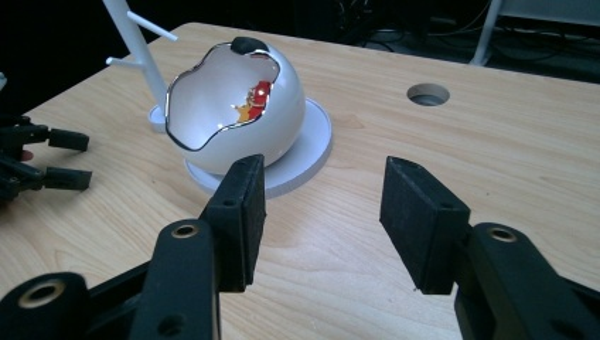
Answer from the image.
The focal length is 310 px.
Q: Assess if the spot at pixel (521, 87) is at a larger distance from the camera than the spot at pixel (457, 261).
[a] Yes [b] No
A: a
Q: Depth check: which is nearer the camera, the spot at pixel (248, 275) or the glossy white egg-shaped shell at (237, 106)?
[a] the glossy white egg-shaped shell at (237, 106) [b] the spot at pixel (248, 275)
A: b
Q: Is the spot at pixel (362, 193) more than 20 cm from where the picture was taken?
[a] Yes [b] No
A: a
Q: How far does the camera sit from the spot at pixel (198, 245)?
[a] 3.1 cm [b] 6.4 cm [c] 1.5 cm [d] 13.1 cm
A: b
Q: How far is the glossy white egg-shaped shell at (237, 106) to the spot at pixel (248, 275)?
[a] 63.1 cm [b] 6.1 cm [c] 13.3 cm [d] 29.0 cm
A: d
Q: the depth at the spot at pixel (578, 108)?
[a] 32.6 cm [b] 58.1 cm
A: a
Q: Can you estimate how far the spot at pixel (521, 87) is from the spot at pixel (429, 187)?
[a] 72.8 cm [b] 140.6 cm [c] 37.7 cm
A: c
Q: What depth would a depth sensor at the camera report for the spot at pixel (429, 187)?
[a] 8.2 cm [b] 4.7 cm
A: a
